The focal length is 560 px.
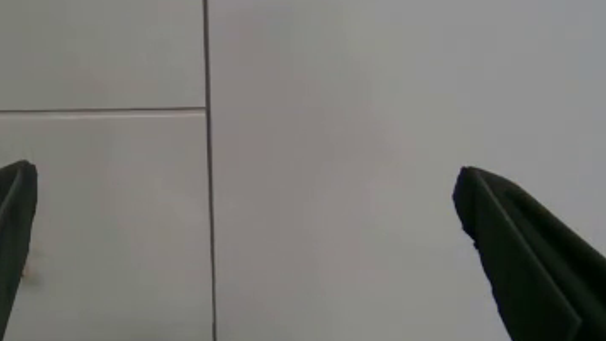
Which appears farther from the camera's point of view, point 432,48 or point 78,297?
point 78,297

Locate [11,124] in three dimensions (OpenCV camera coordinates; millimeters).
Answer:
(-180, -29, 318)

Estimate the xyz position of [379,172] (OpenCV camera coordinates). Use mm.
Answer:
(50, 1, 388)

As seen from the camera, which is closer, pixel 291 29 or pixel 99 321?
pixel 291 29

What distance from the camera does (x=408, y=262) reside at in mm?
462

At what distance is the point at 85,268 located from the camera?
421 millimetres

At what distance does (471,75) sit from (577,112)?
7.9 centimetres

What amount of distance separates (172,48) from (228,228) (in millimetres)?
154

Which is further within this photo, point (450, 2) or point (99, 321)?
point (99, 321)

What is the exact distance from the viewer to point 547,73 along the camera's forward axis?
34.7 cm

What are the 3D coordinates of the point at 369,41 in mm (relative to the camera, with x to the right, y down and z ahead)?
(35, -71, 316)

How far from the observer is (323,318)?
508 mm

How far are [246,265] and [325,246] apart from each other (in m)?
0.064

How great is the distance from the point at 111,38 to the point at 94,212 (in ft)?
0.466

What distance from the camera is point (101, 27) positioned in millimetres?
287

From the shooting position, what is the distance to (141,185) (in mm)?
367

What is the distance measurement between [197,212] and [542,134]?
23.2 centimetres

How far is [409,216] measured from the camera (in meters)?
0.422

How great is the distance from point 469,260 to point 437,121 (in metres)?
0.157

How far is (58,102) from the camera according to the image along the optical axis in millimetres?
314

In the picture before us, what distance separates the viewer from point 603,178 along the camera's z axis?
417 mm
